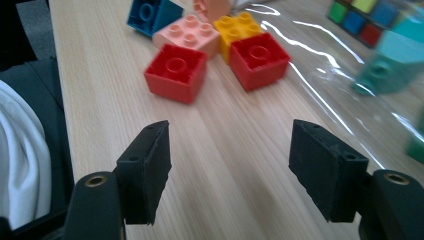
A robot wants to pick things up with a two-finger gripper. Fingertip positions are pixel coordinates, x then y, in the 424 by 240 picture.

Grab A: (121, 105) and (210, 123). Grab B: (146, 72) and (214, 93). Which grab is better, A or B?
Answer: B

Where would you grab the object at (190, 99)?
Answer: [[135, 81], [218, 98]]

